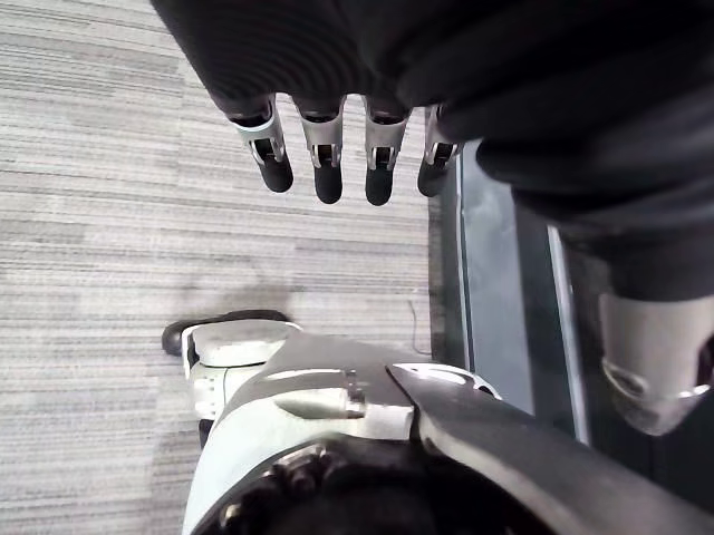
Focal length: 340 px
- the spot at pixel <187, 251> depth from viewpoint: 54.9 cm
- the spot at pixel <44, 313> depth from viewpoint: 48.7 cm
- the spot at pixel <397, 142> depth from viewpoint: 14.7 cm
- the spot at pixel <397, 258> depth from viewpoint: 63.7 cm
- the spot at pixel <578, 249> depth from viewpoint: 7.2 cm
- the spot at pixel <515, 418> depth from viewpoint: 10.6 cm
